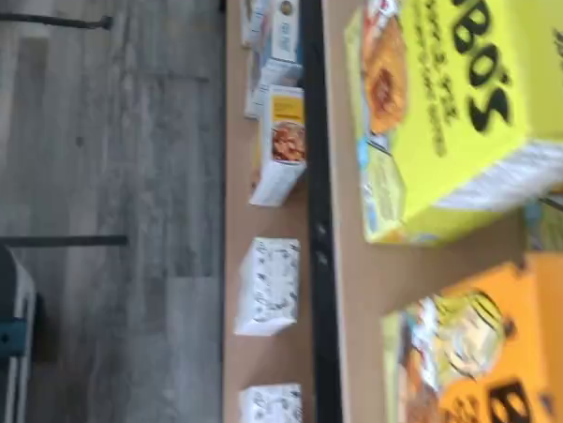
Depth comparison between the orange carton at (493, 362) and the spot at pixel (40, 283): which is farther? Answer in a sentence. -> It would be the spot at pixel (40, 283).
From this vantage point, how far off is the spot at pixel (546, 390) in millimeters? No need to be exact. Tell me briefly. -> Close to 178 millimeters.
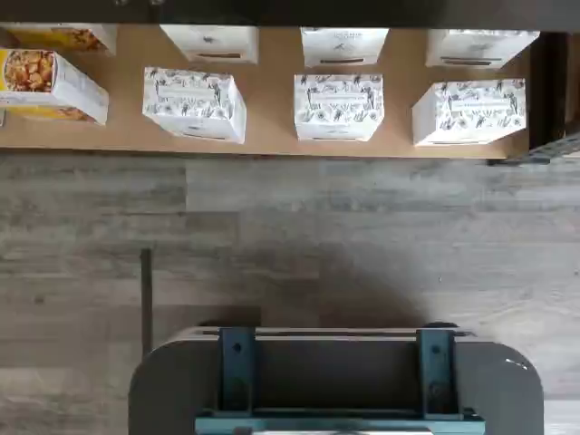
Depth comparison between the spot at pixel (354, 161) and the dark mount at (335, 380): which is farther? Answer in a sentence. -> It would be the spot at pixel (354, 161).
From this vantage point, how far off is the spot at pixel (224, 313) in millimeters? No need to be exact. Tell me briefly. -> Close to 1014 millimeters.
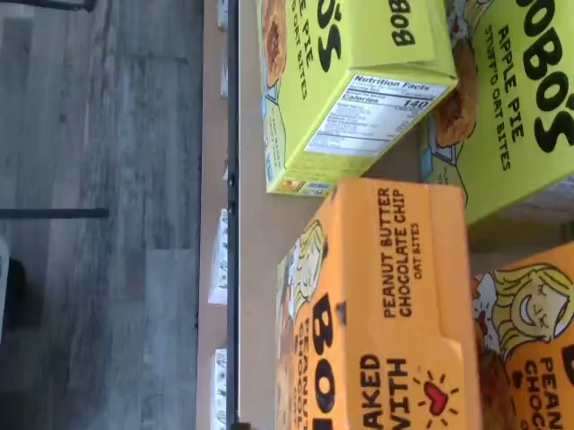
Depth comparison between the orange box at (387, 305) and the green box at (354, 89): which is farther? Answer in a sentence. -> It would be the green box.
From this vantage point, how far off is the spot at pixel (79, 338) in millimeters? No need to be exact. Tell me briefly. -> Close to 979 millimeters.
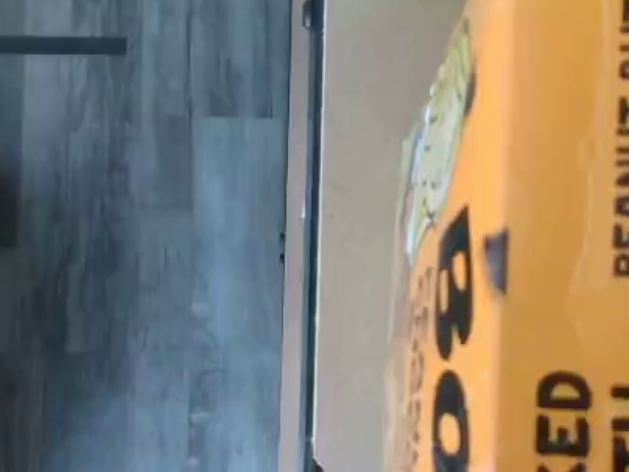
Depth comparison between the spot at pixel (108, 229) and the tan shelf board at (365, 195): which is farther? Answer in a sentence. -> It would be the spot at pixel (108, 229).
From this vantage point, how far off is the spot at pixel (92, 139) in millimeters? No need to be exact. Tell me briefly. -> Close to 1001 millimeters.
